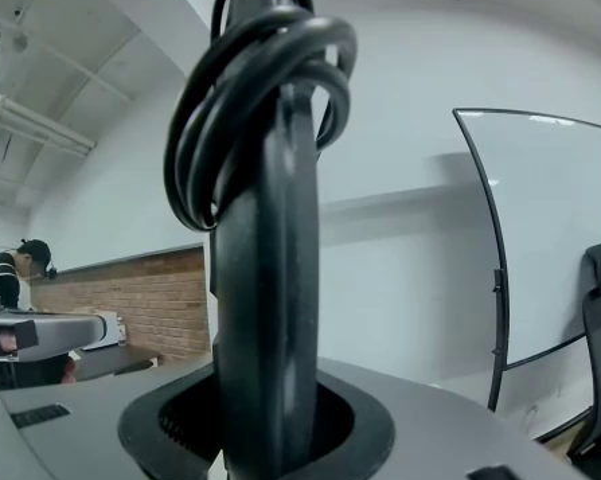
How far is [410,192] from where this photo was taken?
0.812 m

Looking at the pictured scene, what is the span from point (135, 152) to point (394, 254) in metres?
1.975

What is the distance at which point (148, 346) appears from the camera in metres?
1.131

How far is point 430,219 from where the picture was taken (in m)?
0.884

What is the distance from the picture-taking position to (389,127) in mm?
828

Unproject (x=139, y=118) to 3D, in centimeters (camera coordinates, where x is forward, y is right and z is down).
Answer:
(135.7, -143.3, -114.7)

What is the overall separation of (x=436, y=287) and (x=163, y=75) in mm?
2715

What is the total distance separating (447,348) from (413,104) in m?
1.125

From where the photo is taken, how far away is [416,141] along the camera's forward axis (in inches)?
31.23

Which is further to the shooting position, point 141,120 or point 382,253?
point 141,120

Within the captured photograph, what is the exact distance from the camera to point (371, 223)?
94.2 centimetres

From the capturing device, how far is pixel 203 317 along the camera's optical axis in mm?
1072

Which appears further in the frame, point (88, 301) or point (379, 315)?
point (88, 301)

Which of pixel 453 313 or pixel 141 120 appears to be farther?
pixel 141 120

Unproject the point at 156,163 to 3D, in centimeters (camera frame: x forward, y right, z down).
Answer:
(117.6, -100.0, -56.1)

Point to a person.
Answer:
(8,268)

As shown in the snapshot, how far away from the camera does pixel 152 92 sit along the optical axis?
4.584ft

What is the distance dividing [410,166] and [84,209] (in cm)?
268.8
